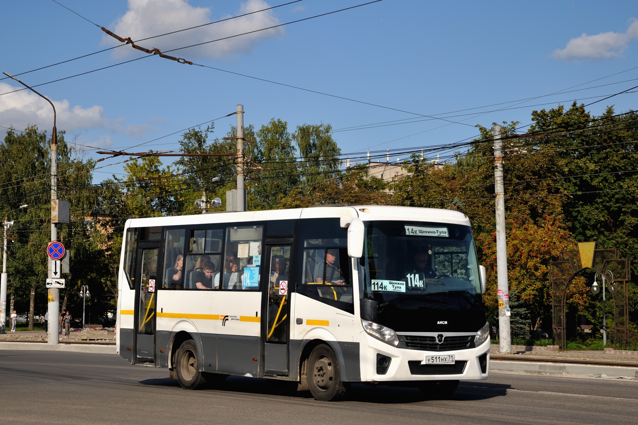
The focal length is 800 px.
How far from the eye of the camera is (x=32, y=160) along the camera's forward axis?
231 ft

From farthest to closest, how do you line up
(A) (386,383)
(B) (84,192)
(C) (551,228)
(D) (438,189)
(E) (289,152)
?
(E) (289,152) → (B) (84,192) → (D) (438,189) → (C) (551,228) → (A) (386,383)

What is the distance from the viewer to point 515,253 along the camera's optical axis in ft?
131

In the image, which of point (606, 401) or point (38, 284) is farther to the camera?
point (38, 284)

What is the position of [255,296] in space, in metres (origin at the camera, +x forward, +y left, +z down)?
(13.63, 1.07, 1.42)

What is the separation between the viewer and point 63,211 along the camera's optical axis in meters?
34.1

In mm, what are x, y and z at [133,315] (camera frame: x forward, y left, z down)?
(16172, 3725, 2066)

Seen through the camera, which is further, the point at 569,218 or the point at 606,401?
the point at 569,218

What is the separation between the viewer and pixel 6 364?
2228 centimetres

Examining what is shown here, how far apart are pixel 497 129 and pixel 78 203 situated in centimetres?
4524

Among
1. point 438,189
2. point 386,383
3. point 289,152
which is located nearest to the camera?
point 386,383

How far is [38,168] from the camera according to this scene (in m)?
70.6

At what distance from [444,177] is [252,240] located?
43.8m

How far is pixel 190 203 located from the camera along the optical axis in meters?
73.9

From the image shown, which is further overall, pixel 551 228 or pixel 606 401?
pixel 551 228

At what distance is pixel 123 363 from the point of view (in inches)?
898

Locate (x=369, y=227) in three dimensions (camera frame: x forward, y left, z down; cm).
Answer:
(1212, -77, 23)

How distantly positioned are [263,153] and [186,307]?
63320 mm

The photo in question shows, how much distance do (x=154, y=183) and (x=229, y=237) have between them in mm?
53643

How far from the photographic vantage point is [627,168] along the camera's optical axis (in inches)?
2082

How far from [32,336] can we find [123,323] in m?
36.5

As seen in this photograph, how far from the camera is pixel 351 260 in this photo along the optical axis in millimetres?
12039

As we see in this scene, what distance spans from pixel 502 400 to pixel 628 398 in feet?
7.02
